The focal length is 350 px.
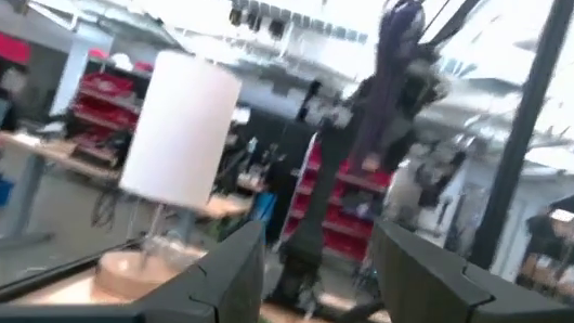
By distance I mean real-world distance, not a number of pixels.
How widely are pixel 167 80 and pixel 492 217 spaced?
2.256ft

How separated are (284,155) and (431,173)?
175.16 inches

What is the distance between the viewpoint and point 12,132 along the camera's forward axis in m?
2.246

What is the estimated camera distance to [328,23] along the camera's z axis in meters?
4.316

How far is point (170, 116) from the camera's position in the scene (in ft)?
1.921

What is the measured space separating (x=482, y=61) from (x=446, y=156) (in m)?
4.279

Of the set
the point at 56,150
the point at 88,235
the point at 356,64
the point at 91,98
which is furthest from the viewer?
the point at 356,64

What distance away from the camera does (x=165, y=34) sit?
505.1 cm

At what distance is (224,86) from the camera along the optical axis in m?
0.618

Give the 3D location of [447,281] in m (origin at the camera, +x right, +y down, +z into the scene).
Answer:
(0.031, 0.023, 0.066)

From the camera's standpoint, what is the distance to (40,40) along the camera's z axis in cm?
479.1

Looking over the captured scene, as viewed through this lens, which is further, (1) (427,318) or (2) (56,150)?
(2) (56,150)

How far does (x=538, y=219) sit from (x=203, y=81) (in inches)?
211.88

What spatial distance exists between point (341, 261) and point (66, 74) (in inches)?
176.90

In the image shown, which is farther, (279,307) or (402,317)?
(279,307)

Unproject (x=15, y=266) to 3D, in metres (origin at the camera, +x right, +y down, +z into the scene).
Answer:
(-1.742, 0.672, 2.214)

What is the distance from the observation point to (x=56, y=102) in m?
4.807

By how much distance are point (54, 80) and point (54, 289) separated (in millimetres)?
5332

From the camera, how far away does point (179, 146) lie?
58.8cm

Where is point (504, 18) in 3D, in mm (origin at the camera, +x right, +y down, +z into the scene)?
(2151, -1408, 3484)

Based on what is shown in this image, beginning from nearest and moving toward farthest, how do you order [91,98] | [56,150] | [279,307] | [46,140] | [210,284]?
[210,284] < [279,307] < [56,150] < [46,140] < [91,98]

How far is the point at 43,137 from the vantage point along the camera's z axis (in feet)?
7.722

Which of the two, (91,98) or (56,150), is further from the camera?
(91,98)
